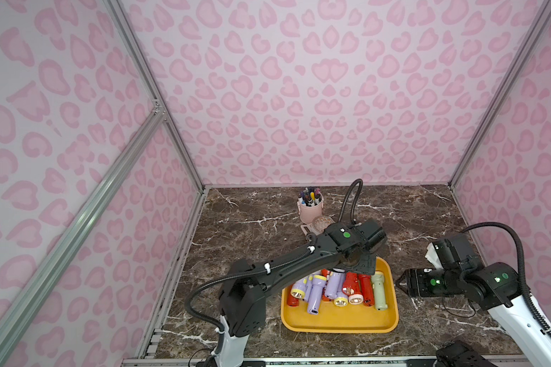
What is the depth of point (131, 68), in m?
0.82
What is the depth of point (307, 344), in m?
0.81
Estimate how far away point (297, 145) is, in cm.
111.0
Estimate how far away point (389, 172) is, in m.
1.22
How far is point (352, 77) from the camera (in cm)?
90.6
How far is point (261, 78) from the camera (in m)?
0.90
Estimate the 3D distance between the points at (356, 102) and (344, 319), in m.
0.76
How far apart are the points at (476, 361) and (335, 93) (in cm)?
88.3
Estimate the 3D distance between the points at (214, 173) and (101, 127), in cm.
51.5
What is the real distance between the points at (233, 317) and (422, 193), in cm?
99.2
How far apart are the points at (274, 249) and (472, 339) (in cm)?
71.4
